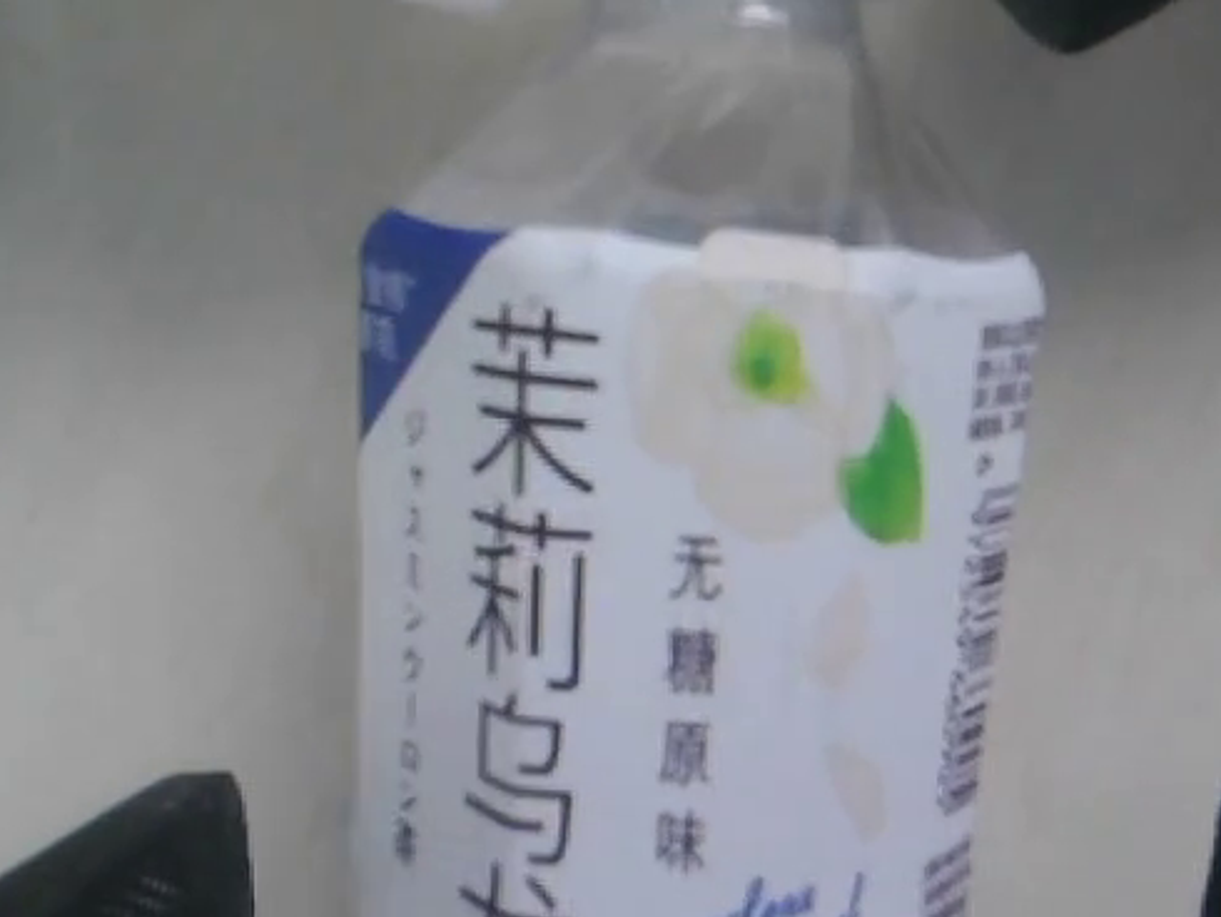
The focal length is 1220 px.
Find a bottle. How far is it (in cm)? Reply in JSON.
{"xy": [698, 337], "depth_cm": 9.1}
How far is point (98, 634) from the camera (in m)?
0.168
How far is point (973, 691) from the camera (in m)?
0.113
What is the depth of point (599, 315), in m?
0.091
